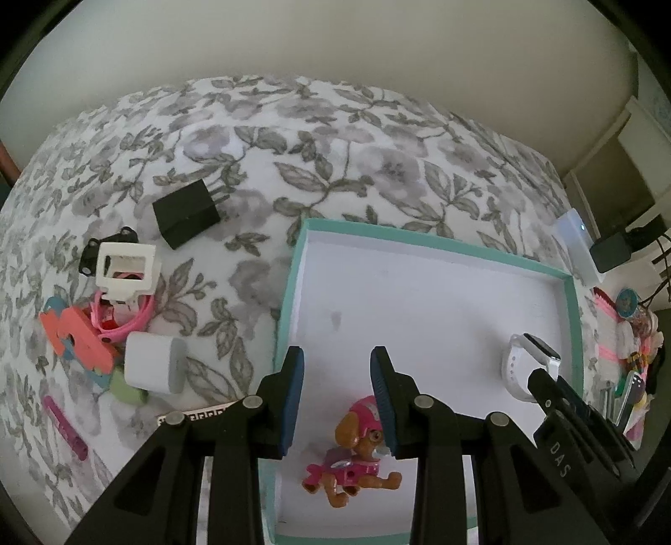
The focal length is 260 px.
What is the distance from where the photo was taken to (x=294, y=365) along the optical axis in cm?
9.8

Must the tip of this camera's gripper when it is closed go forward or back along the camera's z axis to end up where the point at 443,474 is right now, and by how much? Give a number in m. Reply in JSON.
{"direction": "back", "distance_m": 0.084}

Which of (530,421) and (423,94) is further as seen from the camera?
(423,94)

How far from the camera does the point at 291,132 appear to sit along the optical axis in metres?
0.23

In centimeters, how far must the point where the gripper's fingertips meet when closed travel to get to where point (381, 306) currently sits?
7.2

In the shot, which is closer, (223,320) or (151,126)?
(223,320)

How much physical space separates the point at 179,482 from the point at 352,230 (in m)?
0.18

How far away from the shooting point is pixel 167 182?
0.21 m

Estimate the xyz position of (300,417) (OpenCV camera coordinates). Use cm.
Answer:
(-2.3, 8.8, 15.8)

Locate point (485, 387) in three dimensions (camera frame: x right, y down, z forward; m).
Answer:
(0.125, 0.082, 0.175)

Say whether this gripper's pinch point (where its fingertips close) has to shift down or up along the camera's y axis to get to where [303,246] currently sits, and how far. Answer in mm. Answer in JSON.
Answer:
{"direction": "up", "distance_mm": 63}

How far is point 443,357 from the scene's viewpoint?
0.593 feet

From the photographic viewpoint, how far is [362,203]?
8.71 inches

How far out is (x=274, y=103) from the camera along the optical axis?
0.27 m

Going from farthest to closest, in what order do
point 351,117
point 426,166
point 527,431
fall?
point 351,117 > point 426,166 > point 527,431

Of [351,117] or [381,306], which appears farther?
[351,117]

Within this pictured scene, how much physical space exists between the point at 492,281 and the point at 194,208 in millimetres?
267

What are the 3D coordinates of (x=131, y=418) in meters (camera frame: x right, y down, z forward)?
(-0.164, 0.105, 0.139)

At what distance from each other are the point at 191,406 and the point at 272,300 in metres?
0.10

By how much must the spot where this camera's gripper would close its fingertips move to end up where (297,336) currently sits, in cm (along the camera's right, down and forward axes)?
(-2.5, -0.1, 4.6)

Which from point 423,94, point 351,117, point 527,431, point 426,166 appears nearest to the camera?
point 527,431

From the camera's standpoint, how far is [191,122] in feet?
0.81

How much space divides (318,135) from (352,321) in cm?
19.0

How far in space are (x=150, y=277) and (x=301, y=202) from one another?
0.14m

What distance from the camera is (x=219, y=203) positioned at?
20.8 centimetres

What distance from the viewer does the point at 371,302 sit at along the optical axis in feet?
0.62

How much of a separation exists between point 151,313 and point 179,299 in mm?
29
